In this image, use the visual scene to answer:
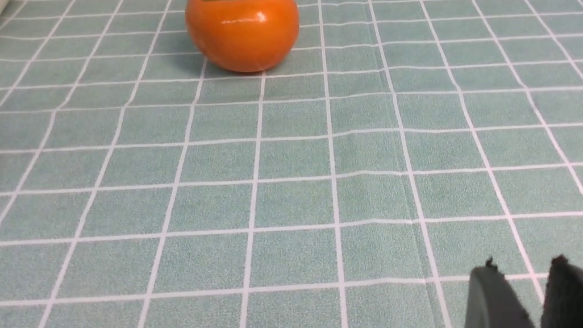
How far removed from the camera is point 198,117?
14.67 inches

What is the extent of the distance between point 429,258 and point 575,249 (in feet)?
0.25

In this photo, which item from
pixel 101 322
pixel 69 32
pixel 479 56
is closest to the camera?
pixel 101 322

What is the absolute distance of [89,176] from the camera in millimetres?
333

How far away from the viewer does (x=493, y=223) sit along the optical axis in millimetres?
280

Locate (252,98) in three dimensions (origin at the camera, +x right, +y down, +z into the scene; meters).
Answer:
(-0.029, -0.048, 0.386)

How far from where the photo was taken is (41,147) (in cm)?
35.8

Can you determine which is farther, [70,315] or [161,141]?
[161,141]

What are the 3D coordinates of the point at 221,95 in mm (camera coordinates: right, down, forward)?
(-52, -51, 391)

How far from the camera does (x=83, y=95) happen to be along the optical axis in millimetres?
403

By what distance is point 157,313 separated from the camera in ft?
0.83

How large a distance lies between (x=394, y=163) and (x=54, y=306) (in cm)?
20.4

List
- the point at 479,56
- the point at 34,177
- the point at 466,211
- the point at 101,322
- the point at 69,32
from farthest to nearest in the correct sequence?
the point at 69,32 → the point at 479,56 → the point at 34,177 → the point at 466,211 → the point at 101,322

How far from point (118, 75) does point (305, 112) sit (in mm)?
160

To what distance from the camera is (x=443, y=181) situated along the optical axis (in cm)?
30.7

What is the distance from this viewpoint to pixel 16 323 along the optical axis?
0.26m

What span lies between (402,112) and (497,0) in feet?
0.67

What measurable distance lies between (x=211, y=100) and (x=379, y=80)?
128 millimetres

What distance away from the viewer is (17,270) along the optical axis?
28.0 cm

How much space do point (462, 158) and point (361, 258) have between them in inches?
4.06

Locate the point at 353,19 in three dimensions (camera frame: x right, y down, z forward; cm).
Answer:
(5.6, -13.2, 47.1)

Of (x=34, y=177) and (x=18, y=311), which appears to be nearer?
(x=18, y=311)

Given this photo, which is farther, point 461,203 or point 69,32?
point 69,32
